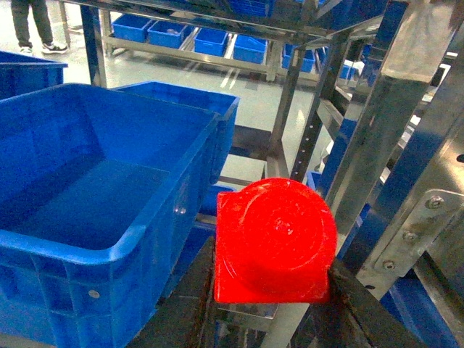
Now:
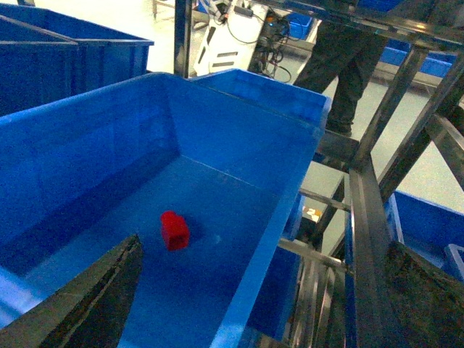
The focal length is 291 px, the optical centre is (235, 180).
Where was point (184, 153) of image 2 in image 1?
[108, 155]
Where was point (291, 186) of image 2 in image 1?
[191, 151]
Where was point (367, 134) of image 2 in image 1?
[276, 125]
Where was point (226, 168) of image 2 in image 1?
[149, 162]
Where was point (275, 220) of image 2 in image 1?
[175, 171]
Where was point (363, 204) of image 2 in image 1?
hidden
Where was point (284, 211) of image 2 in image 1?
[184, 165]
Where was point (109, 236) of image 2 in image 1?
[40, 229]
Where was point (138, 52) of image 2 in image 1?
[52, 73]
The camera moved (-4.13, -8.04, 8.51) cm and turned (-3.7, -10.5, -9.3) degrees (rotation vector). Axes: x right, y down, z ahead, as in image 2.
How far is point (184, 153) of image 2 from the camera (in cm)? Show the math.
Same point in image 1: (108, 155)
Lens distortion: small
Without the rotation = (108, 155) rotated by (3.7, 10.5, 9.3) degrees = (173, 123)
Disparity in y = 123 − 153 = -30 px
Pixels from centre = 123 − 180 = -57 px
Depth = (focal length × move down − pixels from centre × move ahead) / disparity = (291 × (-8.04) − (-57) × 8.51) / (-30) = (-2339.64 − (-485.07)) / (-30) = -1854.57 / (-30) = 61.8 cm
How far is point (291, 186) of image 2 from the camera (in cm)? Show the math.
Same point in image 1: (191, 151)
Lens distortion: small
Without the rotation = (191, 151) rotated by (3.7, 10.5, 9.3) degrees = (251, 130)
Disparity in y = 130 − 186 = -56 px
Pixels from centre = 130 − 180 = -50 px
Depth = (focal length × move down − pixels from centre × move ahead) / disparity = (291 × (-8.04) − (-50) × 8.51) / (-56) = (-2339.64 − (-425.5)) / (-56) = -1914.14 / (-56) = 34.2 cm
